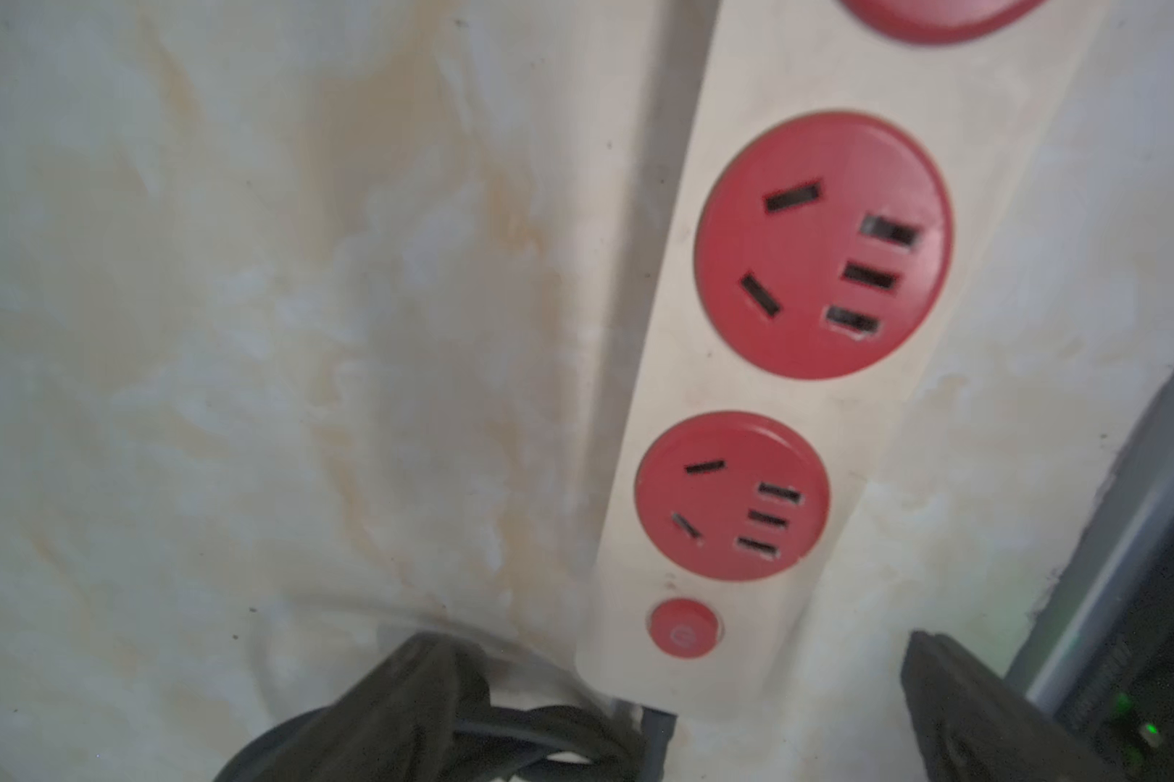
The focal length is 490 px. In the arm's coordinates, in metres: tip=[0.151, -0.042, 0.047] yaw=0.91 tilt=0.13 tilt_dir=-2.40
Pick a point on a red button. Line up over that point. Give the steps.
Red button: pixel (683, 628)
Spot straight below the gripper: (667, 601)
Gap right in the picture ≈ 0.003 m
Gap up in the picture ≈ -0.008 m
Picture right, in the arm's axes = (cos(yaw), sin(yaw)) = (cos(0.91), sin(0.91)) = (0.614, 0.790)
Picture up, in the arm's axes = (-sin(yaw), cos(yaw)) = (-0.790, 0.614)
Move = gap right × picture right + gap up × picture up = 0.003 × (0.614, 0.790) + (-0.008) × (-0.790, 0.614) = (0.008, -0.003) m
Target = tip + move = (0.151, -0.042) + (0.008, -0.003) = (0.159, -0.045) m
Distance to move = √(0.008² + (-0.003)²) = 0.009 m
Lined up before the move (within 0.02 m)? 0.009 < 0.02, so yes
